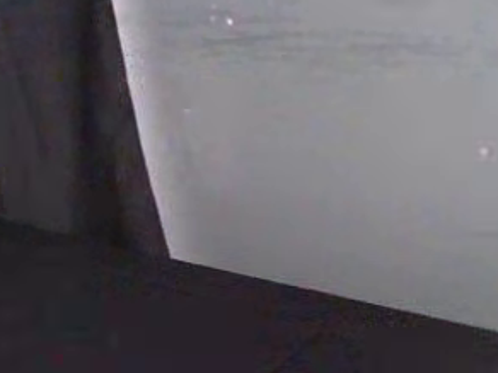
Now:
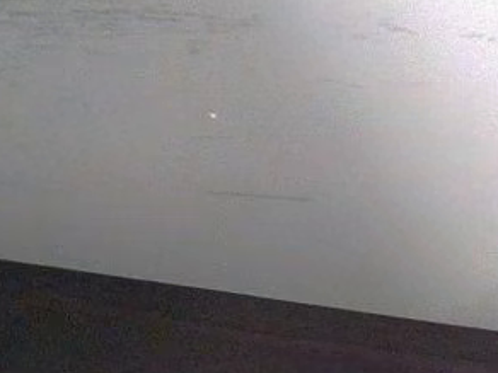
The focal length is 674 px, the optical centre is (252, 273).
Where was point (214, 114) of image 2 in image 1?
[485, 150]
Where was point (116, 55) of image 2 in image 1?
[387, 88]
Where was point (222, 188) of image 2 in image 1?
[484, 226]
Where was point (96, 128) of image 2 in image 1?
[357, 160]
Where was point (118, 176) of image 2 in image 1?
[373, 208]
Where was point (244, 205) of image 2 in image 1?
out of view
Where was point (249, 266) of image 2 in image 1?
out of view
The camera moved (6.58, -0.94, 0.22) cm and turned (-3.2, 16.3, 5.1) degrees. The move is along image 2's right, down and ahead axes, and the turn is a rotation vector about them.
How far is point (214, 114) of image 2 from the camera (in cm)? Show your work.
In image 1: (485, 150)
Lens distortion: small
Corrected for the turn = (485, 150) rotated by (3.2, -16.3, -5.1) degrees = (274, 107)
Parallax in x = 274 - 214 = 60 px
Pixels from centre = 274 - 252 = 22 px
Depth = (focal length × move right - pixels from centre × move ahead) / parallax = (674 × 6.58 - 22 × 0.22) / 60 = (4434.92 - 4.84) / 60 = 4430.08 / 60 = 73.8 cm
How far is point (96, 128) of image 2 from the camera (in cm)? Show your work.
In image 1: (357, 160)
Lens distortion: small
Corrected for the turn = (357, 160) rotated by (3.2, -16.3, -5.1) degrees = (152, 120)
Parallax in x = 152 - 96 = 56 px
Pixels from centre = 152 - 252 = -100 px
Depth = (focal length × move right - pixels from centre × move ahead) / parallax = (674 × 6.58 - (-100) × 0.22) / 56 = (4434.92 - (-22)) / 56 = 4456.92 / 56 = 79.6 cm
